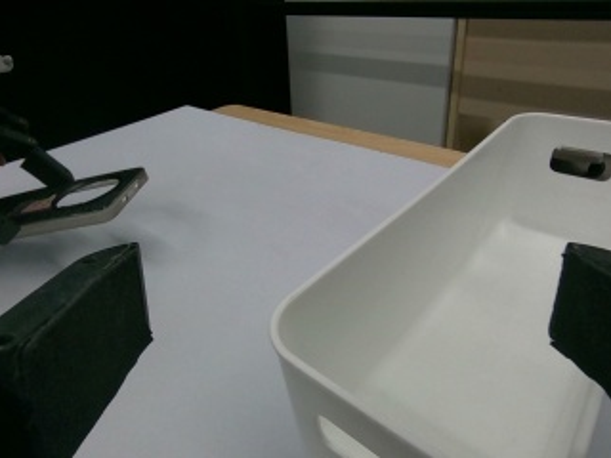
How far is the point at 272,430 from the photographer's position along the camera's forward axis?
0.210 meters

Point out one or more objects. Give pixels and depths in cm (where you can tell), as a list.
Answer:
- case [79, 201]
- long white bin [573, 134]: 28.9 cm

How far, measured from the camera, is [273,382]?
23.5 centimetres

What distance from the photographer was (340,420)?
0.135m

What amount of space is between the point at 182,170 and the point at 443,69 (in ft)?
3.939

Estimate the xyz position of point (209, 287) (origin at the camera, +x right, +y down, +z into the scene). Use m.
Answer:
(-0.072, 0.044, 0.311)

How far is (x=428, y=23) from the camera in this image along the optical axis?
54.07 inches

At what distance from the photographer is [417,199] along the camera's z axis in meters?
0.213

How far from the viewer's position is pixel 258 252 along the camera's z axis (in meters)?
0.344

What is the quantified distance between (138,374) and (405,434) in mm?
187

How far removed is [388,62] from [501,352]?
146.5cm

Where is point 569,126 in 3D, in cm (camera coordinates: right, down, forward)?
(18.7, -7.2, 28.9)

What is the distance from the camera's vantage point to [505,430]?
0.201 metres

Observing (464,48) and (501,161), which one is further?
(464,48)

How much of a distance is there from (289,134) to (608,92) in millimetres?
1087

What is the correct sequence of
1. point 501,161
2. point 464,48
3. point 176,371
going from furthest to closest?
point 464,48
point 501,161
point 176,371

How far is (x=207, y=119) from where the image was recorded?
2.194 feet

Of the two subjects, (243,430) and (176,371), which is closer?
(243,430)
